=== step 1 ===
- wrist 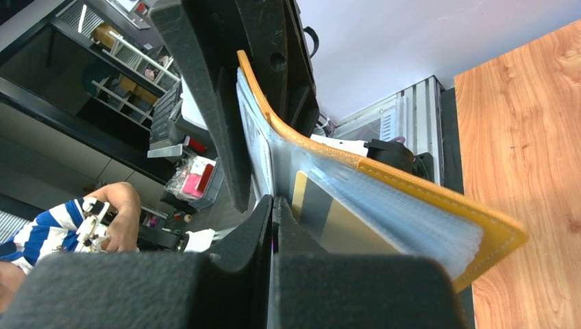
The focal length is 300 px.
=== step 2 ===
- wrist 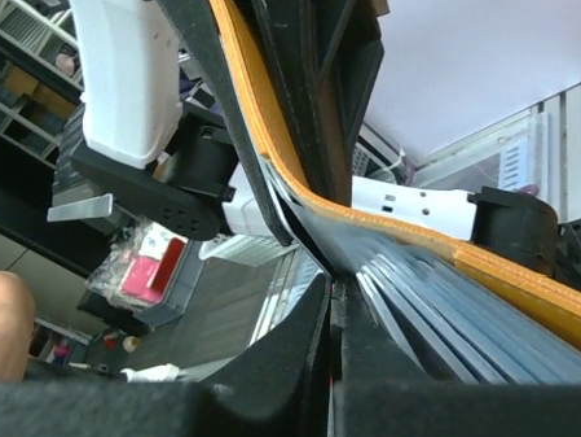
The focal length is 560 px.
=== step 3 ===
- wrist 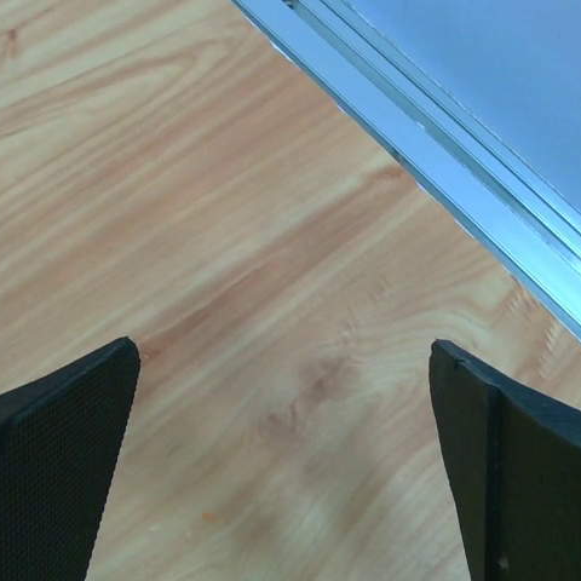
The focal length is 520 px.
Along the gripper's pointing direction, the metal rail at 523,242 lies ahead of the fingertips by 11.5 cm.
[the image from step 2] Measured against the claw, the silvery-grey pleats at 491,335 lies right.
